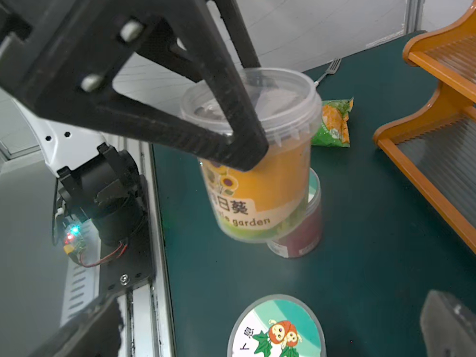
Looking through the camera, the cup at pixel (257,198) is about 6 in away.
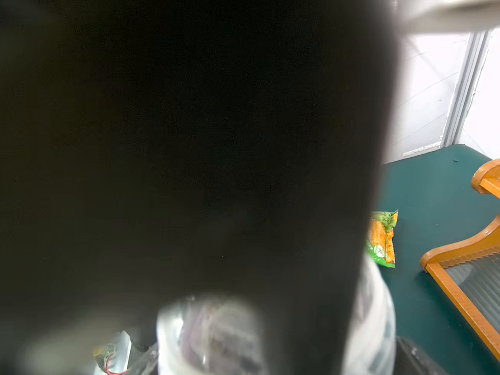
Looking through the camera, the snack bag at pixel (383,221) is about 19 in away.
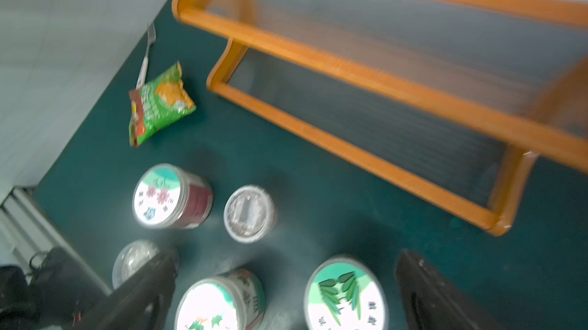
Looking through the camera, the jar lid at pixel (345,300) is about 10 in away.
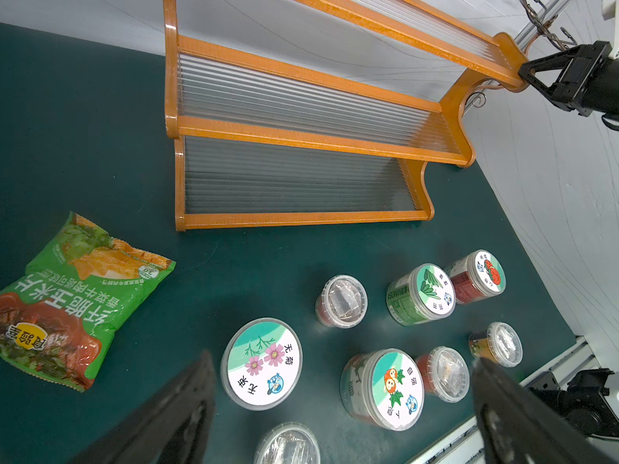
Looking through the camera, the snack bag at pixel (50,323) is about 10 in away.
